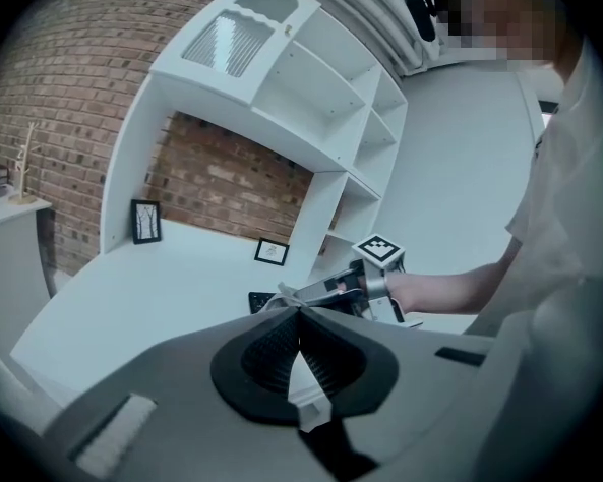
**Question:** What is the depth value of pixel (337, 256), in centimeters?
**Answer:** That's 87.7cm.

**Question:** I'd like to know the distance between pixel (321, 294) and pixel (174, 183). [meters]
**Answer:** Roughly 0.719m in a straight line.

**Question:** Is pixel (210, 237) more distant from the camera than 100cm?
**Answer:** nope

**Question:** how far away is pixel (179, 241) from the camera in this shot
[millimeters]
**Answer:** About 531mm.

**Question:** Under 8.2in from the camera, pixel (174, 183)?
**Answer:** nope

